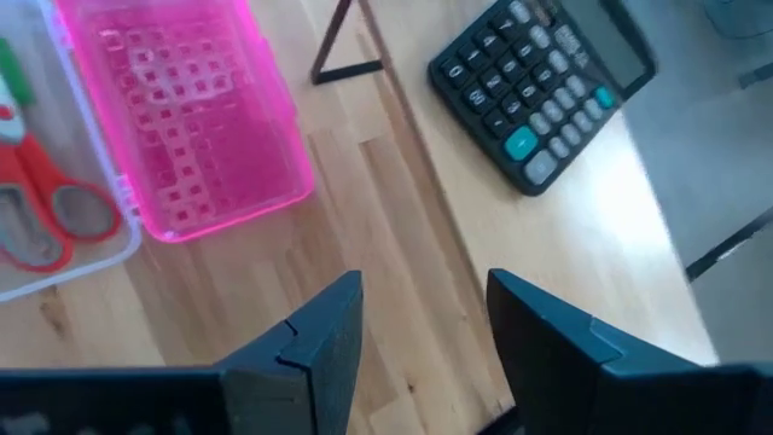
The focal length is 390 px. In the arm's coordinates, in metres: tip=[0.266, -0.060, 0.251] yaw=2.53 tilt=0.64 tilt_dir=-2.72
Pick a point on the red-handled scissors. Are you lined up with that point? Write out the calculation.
Red-handled scissors: at (57, 210)
Where the gripper would land if it went straight down: (299, 287)
Offset right in the image ~ -0.179 m
Offset up in the image ~ 0.053 m
Image right, in the arm's axes = (cos(yaw), sin(yaw)) = (cos(2.53), sin(2.53)) = (-0.819, 0.574)
Image up, in the arm's axes = (-sin(yaw), cos(yaw)) = (-0.574, -0.819)
Move = offset right * image right + offset up * image up = -0.179 * (-0.819, 0.574) + 0.053 * (-0.574, -0.819) = (0.116, -0.146) m
Target = tip + move = (0.266, -0.060) + (0.116, -0.146) = (0.382, -0.206) m
Distance to move = sqrt(0.116**2 + (-0.146)**2) = 0.186 m
Lined up (within 0.02 m)? 0.186 >= 0.02, so no
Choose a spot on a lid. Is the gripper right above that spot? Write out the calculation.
Lid: at (186, 86)
Where the gripper would land if it went straight down: (299, 287)
Offset right in the image ~ -0.106 m
Offset up in the image ~ 0.170 m
Image right, in the arm's axes = (cos(yaw), sin(yaw)) = (cos(2.53), sin(2.53)) = (-0.819, 0.574)
Image up, in the arm's axes = (-sin(yaw), cos(yaw)) = (-0.574, -0.819)
Move = offset right * image right + offset up * image up = -0.106 * (-0.819, 0.574) + 0.170 * (-0.574, -0.819) = (-0.011, -0.200) m
Target = tip + move = (0.266, -0.060) + (-0.011, -0.200) = (0.255, -0.260) m
Distance to move = sqrt((-0.011)**2 + (-0.200)**2) = 0.200 m
Lined up (within 0.02 m)? 0.200 >= 0.02, so no
